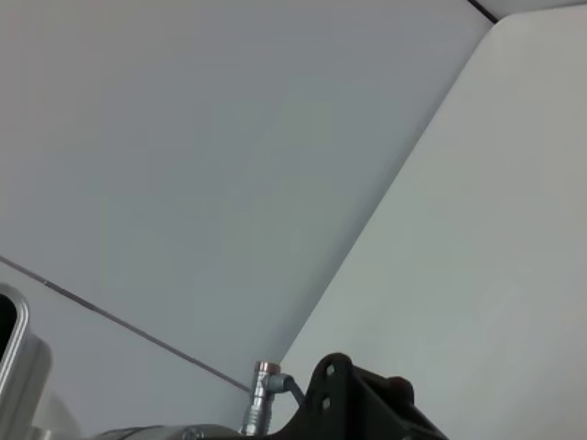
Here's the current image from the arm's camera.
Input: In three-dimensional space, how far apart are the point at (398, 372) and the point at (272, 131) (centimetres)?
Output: 25.0
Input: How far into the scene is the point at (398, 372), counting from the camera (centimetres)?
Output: 62.8
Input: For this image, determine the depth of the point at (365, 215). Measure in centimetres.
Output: 81.0
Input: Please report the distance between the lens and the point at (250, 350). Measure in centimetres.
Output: 79.3
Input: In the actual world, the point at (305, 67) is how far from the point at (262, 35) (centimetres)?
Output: 4.7
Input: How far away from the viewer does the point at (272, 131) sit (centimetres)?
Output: 76.6
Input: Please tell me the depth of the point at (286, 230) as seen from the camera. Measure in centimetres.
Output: 78.6
